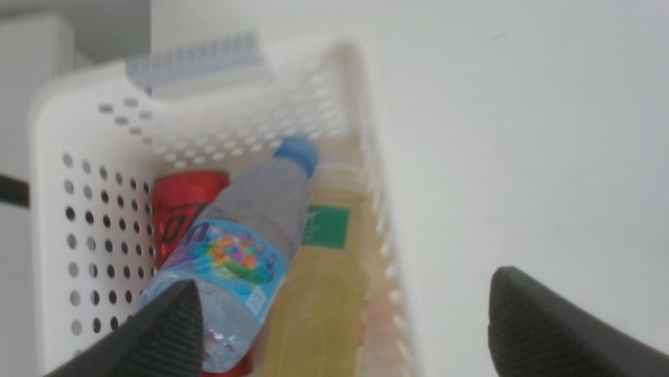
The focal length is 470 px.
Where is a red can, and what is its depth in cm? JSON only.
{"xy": [186, 190], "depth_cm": 33.1}
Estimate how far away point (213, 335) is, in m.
0.242
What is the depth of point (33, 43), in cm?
46.5
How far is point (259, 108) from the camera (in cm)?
30.1
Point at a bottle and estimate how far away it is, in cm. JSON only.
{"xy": [237, 246], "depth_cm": 25.2}
